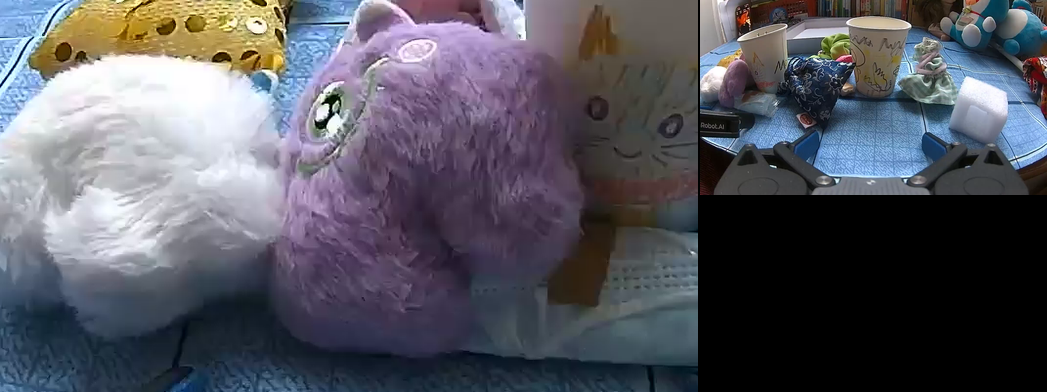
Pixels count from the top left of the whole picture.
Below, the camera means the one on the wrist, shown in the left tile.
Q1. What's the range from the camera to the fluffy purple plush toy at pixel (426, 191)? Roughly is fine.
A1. That's 15 cm.

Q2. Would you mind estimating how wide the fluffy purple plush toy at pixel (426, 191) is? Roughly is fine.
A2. Maybe 7 cm.

